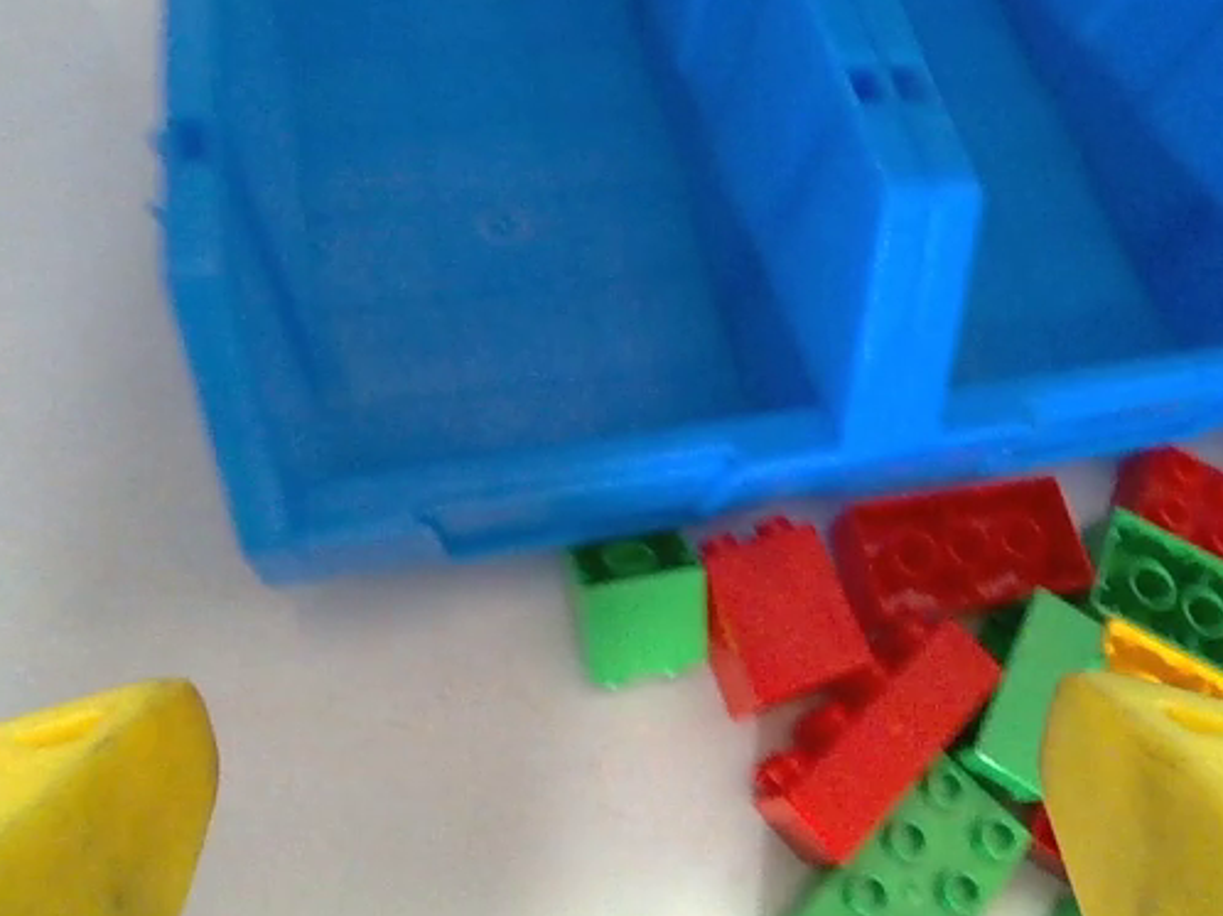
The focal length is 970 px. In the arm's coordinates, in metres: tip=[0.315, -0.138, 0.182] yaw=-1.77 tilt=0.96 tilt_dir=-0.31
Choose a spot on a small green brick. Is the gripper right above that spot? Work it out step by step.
Small green brick: at (639, 607)
Spot straight below the gripper: (529, 830)
Error right in the image ≈ 0.025 m
Error up in the image ≈ 0.050 m
Image right, in the arm's axes = (cos(yaw), sin(yaw)) = (cos(-1.77), sin(-1.77)) = (-0.198, -0.980)
Image up, in the arm's axes = (-sin(yaw), cos(yaw)) = (0.980, -0.198)
Move = error right × image right + error up × image up = 0.025 × (-0.198, -0.980) + 0.050 × (0.980, -0.198) = (0.044, -0.034) m
New position = tip + move = (0.315, -0.138) + (0.044, -0.034) = (0.359, -0.172) m
Distance to move = √(0.044² + (-0.034)²) = 0.056 m
Lined up (within 0.02 m)? 0.056 ≥ 0.02, so no
